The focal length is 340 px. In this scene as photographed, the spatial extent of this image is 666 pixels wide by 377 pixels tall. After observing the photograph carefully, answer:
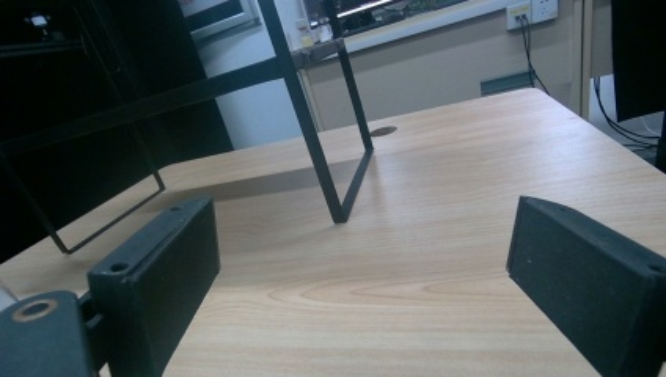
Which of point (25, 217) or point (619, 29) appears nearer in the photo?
point (619, 29)

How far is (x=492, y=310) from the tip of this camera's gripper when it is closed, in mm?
108

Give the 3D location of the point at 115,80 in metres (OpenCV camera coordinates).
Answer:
(-0.987, -0.488, 1.541)

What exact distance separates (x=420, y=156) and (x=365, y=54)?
1.336m

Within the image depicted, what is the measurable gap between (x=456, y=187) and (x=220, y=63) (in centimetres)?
175.1

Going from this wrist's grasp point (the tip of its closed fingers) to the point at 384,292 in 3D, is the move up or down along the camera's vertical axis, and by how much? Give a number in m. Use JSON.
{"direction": "down", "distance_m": 0.056}

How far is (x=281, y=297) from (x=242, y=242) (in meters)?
0.107

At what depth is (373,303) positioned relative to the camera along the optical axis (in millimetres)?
199

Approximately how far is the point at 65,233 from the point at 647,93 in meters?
1.626

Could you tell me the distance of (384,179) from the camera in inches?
14.15

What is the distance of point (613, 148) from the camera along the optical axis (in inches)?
11.06

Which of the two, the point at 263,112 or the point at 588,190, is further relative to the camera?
the point at 263,112

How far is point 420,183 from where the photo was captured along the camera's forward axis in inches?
12.92

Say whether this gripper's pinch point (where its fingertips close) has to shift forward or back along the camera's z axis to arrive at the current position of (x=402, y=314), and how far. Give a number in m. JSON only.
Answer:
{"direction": "forward", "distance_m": 0.073}

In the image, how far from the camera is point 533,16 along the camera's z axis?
1.336 m

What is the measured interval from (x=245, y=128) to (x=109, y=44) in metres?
0.710

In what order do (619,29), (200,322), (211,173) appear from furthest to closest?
(619,29), (211,173), (200,322)

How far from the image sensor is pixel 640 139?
55.20 inches

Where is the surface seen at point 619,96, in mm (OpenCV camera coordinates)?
(974, -311, 1150)

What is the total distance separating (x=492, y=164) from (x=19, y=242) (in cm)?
146.1

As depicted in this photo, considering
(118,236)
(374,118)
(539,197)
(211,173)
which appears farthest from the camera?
(374,118)

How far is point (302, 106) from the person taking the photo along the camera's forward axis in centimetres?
25.7

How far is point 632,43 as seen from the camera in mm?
1081

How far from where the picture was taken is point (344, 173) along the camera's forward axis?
0.411 metres

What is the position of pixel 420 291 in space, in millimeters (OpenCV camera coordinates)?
(51, 60, 198)

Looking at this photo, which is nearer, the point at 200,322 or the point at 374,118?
the point at 200,322

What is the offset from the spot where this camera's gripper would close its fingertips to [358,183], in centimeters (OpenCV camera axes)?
(1.9, -1.2, 25.5)
